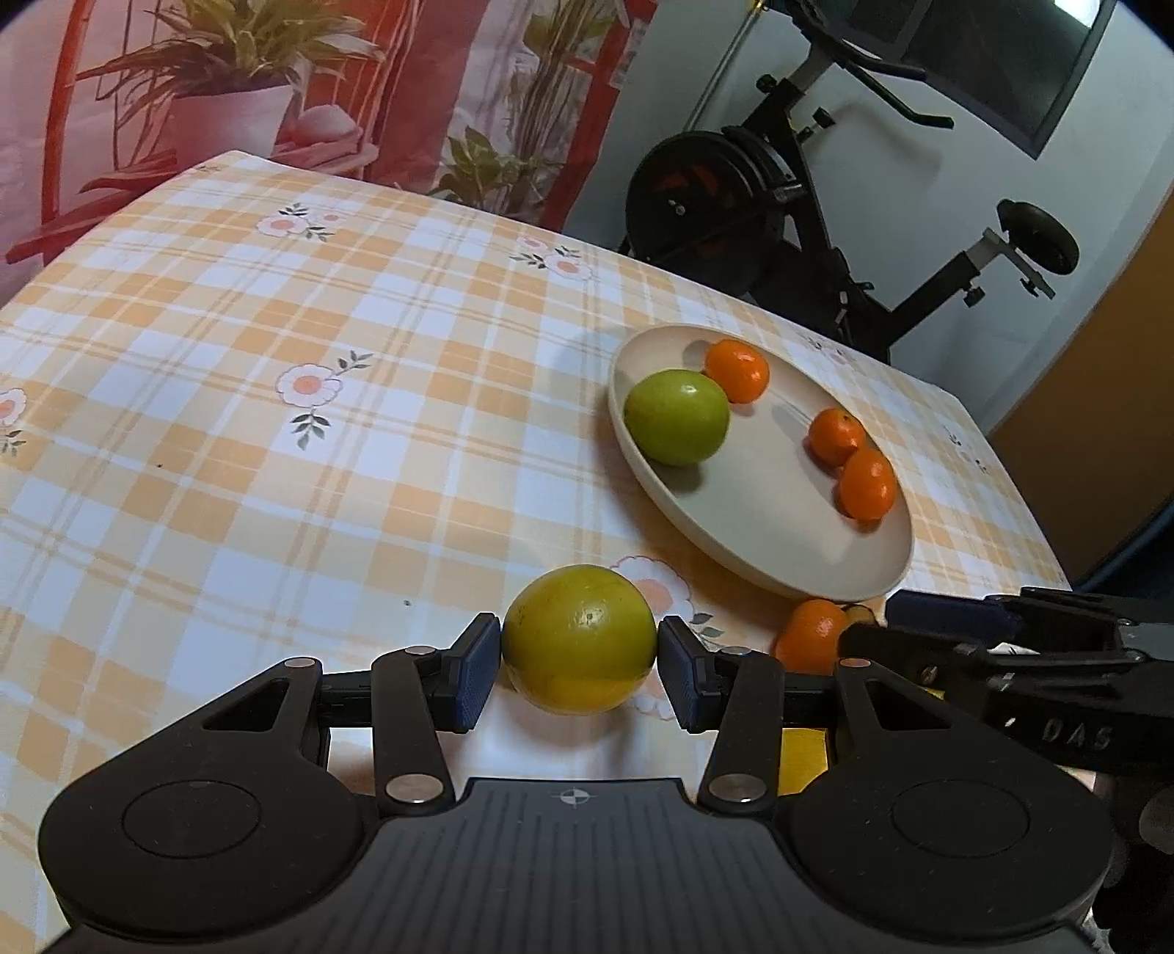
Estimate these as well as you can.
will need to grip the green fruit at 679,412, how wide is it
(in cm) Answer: 4.8 centimetres.
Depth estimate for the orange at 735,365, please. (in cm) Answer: 30.7 centimetres.
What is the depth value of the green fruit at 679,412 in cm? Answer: 23.6 centimetres.
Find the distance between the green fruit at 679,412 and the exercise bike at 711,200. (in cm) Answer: 122.2 centimetres.
